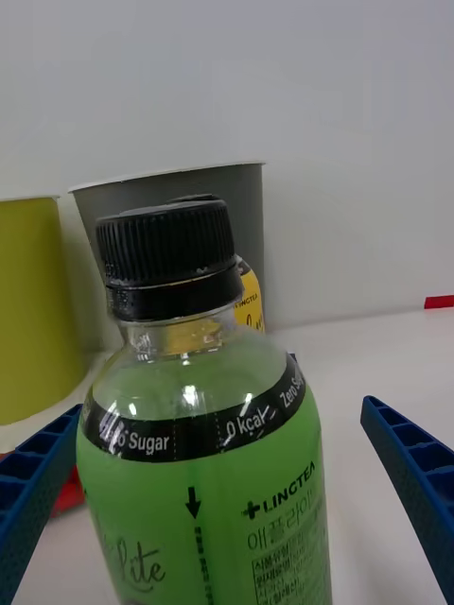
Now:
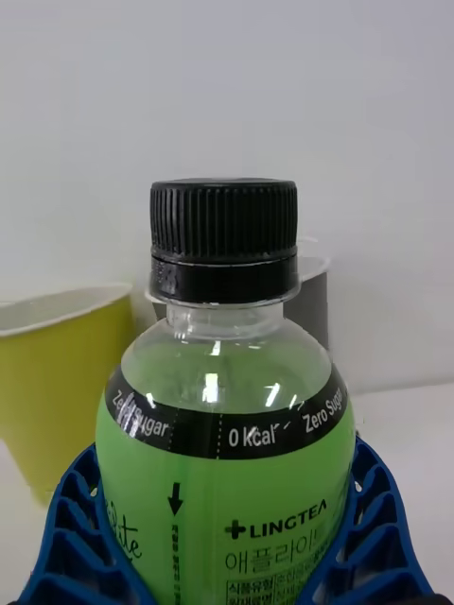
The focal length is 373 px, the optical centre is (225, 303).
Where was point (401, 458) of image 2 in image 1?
[337, 378]
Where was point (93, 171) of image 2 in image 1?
[20, 74]
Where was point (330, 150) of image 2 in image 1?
[274, 65]
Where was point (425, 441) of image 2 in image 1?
[362, 364]
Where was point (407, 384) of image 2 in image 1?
[352, 321]
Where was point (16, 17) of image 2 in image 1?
out of view
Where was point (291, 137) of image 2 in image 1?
[234, 48]
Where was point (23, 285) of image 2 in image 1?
out of view
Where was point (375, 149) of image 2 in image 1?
[321, 67]
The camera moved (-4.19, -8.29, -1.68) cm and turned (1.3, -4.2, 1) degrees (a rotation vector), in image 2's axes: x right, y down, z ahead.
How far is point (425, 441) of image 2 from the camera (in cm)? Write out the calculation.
Same point in image 1: (362, 364)
Lens distortion: small
Without the rotation = (362, 364) rotated by (-1.3, 4.2, -1) degrees = (396, 372)
Parallax in y = 372 - 441 = -69 px
Pixels from centre = 372 - 303 = 69 px
Depth = (focal length * move down - pixels from centre * move ahead) / parallax = (373 * (-8.29) - 69 * (-1.68)) / (-69) = (-3092.17 - (-115.92)) / (-69) = -2976.25 / (-69) = 43.1 cm
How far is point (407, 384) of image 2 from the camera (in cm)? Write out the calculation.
Same point in image 1: (352, 321)
Lens distortion: small
Without the rotation = (352, 321) rotated by (-1.3, 4.2, -1) degrees = (384, 328)
Parallax in y = 328 - 384 = -56 px
Pixels from centre = 328 - 303 = 25 px
Depth = (focal length * move down - pixels from centre * move ahead) / parallax = (373 * (-8.29) - 25 * (-1.68)) / (-56) = (-3092.17 - (-42)) / (-56) = -3050.17 / (-56) = 54.5 cm
